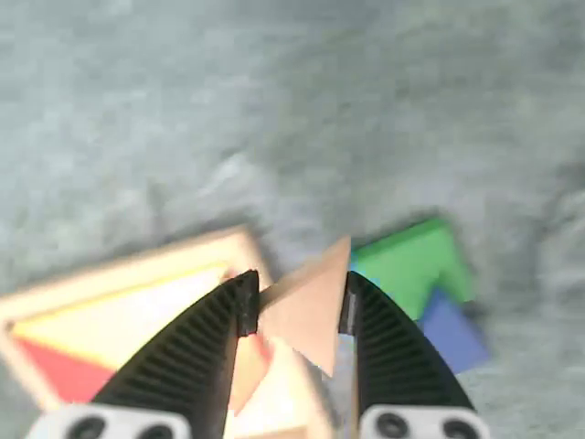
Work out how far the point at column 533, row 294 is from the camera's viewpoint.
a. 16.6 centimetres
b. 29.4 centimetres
a.
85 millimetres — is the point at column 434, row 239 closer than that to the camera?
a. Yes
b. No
b.
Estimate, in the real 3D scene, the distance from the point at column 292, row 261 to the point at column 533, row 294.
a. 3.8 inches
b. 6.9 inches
a.
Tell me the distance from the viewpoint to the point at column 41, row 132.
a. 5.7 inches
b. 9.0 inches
a.
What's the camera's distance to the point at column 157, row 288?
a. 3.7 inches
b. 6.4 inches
b.
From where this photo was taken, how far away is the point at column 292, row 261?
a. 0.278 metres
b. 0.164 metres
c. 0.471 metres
b.
